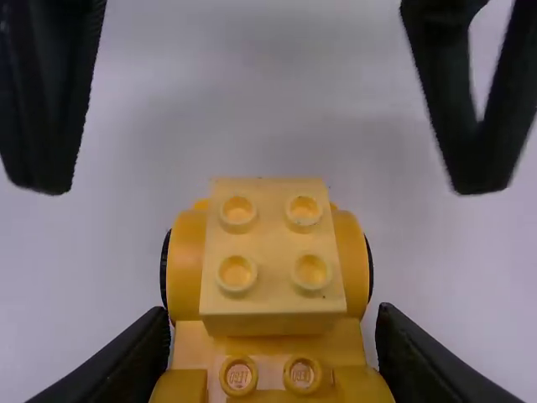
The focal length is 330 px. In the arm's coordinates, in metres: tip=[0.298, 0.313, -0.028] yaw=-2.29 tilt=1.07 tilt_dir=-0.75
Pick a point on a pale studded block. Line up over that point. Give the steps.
Pale studded block: at (273, 294)
Where the gripper would land: (271, 326)
Error right in the image ~ -0.001 m
Error up in the image ~ -0.001 m
Image right, in the arm's axes = (cos(yaw), sin(yaw)) = (cos(-2.29), sin(-2.29)) = (-0.659, -0.752)
Image up, in the arm's axes = (-sin(yaw), cos(yaw)) = (0.752, -0.659)
Move = error right * image right + error up * image up = -0.001 * (-0.659, -0.752) + (-0.001) * (0.752, -0.659) = (0.000, 0.001) m
Goal = tip + move = (0.298, 0.313) + (0.000, 0.001) = (0.298, 0.314) m
Length of the move = sqrt(0.000**2 + 0.001**2) = 0.001 m
Lined up before the move (within 0.02 m)? 0.001 < 0.02, so yes
